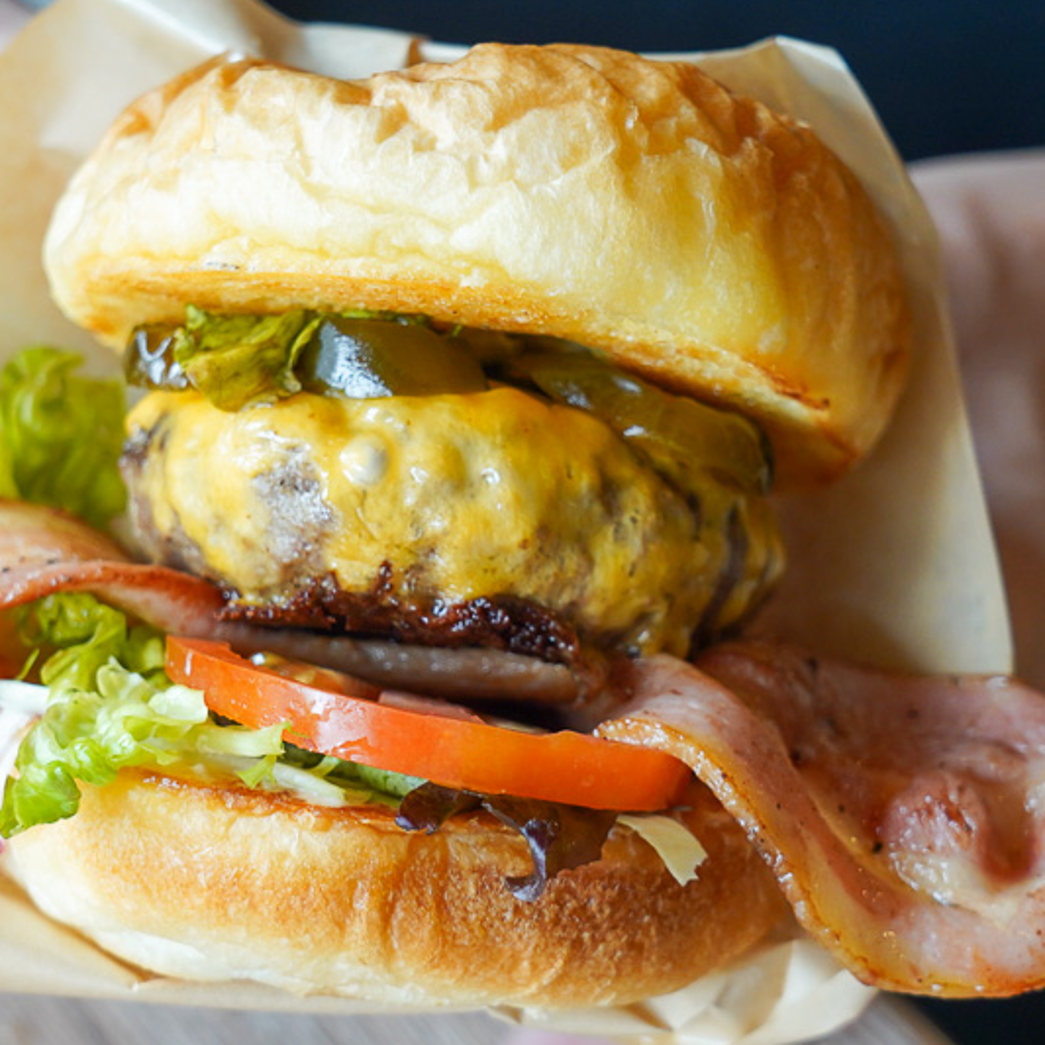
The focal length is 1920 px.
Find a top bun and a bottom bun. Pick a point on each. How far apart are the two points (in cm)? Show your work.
Top bun: pixel (510, 224), depth ≈ 22.5 cm
Bottom bun: pixel (385, 896), depth ≈ 23.2 cm
Offset in the image plane ≈ 8.2 cm
Depth offset = 23.2 - 22.5 = 0.7 cm
Distance = √(offset in the image plane² + depth offset²) = √(8.2² + 0.7²) = 8.2 cm
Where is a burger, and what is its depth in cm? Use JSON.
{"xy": [461, 561], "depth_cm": 24.0}
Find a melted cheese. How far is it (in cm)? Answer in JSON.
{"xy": [446, 512], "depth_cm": 23.8}
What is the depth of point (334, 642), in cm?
25.2
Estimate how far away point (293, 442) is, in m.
0.241
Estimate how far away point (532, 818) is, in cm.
23.2
